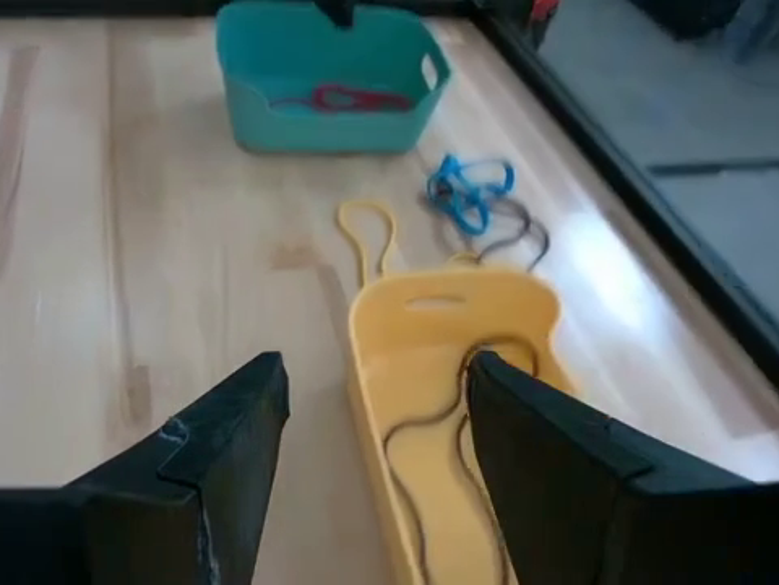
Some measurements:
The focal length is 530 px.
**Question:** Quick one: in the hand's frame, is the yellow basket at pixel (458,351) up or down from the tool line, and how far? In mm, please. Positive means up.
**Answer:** -74

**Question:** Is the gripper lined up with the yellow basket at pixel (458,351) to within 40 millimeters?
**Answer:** No

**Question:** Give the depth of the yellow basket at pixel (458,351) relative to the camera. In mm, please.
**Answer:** 279

